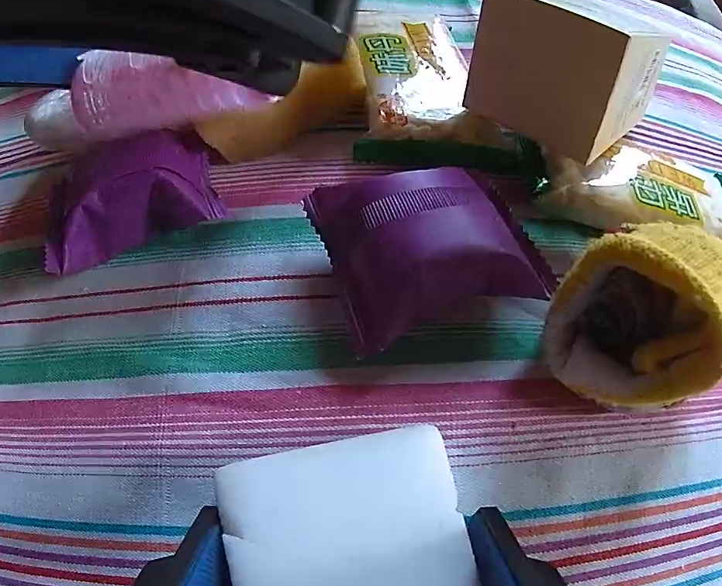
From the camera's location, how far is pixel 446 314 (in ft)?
0.542

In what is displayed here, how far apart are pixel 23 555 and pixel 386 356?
0.490 ft

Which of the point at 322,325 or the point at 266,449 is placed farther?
the point at 322,325

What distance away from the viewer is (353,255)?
151 mm

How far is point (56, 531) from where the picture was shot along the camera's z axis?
0.123 metres

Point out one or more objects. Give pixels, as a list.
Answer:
- rolled yellow sock (662, 320)

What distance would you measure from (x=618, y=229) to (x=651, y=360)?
7.3cm

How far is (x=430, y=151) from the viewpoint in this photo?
194 millimetres

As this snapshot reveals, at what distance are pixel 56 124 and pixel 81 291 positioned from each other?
0.250ft

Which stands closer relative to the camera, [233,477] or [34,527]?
[233,477]

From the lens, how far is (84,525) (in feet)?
0.410

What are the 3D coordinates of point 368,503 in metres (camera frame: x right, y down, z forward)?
(0.002, 0.047, 0.100)

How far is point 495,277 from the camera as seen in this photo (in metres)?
0.157

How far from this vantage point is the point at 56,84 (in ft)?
0.445

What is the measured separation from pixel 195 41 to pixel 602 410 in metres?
0.161

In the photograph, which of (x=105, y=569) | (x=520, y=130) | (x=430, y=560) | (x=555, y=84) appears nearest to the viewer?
(x=430, y=560)

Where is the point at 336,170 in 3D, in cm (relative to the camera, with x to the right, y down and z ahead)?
(-1.0, -5.3, 19.8)

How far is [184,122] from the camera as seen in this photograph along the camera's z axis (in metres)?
0.150
